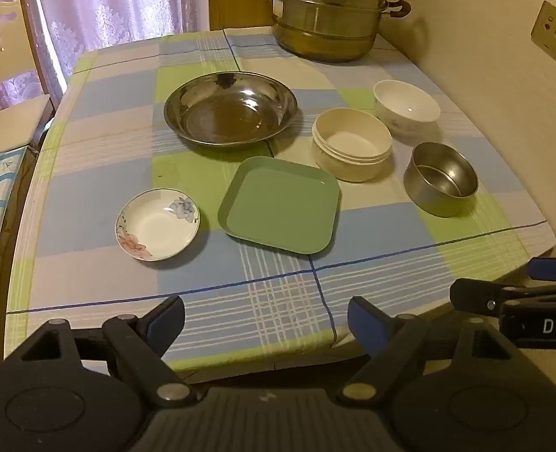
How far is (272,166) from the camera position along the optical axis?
0.444 m

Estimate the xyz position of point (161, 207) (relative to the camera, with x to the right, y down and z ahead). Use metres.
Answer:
(-0.147, -0.023, 0.383)

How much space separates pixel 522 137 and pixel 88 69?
970 millimetres

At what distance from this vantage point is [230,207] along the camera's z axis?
40.0 centimetres

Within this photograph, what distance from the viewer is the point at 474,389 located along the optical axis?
2.15 inches

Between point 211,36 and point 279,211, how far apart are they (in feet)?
1.945

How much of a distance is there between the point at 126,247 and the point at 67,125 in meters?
0.338

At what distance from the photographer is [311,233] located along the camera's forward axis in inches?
15.08

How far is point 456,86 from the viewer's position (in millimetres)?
608

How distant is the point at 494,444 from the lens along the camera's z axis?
38 mm

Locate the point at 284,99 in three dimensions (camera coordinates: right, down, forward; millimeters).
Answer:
(12, -214, 509)

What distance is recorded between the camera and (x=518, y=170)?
1.626ft

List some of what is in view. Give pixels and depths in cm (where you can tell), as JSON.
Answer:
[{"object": "tall steel steamer pot", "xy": [328, 5], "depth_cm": 52.9}, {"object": "small steel bowl", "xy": [440, 178], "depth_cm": 46.4}, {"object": "chair", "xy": [2, 82]}, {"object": "green square plate", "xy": [280, 205], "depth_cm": 40.8}, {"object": "small flowered dish", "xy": [157, 224], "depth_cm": 37.3}, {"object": "cream round tub", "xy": [352, 144], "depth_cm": 49.1}]

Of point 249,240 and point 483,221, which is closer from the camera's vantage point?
point 249,240

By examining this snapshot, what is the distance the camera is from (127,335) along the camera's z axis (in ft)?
0.261

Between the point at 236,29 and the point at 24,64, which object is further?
the point at 24,64

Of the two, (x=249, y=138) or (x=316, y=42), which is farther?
(x=316, y=42)

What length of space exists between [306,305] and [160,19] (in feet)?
5.509
